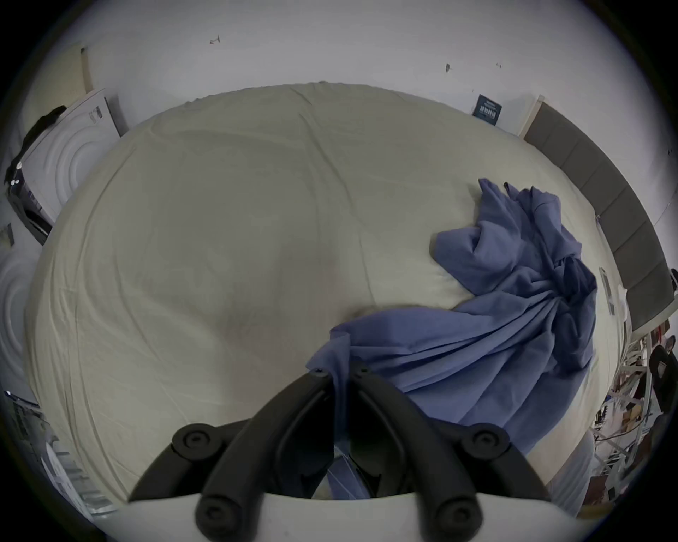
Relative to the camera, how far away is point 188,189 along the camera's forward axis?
17.8cm

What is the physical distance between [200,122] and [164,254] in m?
0.372

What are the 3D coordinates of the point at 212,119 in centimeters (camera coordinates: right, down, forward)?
(-27.4, -32.9, 29.2)

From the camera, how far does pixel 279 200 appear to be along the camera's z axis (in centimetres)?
17.5

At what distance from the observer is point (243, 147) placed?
22.0 cm

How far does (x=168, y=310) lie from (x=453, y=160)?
0.408 meters

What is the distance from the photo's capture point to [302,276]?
14.3cm

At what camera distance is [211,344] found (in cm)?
11.4

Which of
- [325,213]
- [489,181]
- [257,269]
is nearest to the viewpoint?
[257,269]

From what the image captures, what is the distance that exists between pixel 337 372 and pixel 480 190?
0.293 m

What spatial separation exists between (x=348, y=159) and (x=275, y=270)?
163 millimetres

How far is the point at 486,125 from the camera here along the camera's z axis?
0.515 m

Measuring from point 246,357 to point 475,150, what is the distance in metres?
0.503

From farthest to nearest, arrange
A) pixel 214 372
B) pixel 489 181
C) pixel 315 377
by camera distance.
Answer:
pixel 489 181 → pixel 214 372 → pixel 315 377

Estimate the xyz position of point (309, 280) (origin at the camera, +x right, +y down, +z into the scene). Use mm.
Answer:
(-21, 6, 142)

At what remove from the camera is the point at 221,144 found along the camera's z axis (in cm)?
22.6

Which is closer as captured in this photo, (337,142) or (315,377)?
(315,377)

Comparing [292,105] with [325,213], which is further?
[292,105]

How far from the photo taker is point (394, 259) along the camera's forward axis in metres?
0.156

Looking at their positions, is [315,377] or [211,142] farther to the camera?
[211,142]

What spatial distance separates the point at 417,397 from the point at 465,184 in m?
0.266

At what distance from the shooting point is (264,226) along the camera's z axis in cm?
16.0

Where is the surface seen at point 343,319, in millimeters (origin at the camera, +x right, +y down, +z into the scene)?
(3, 32, 131)
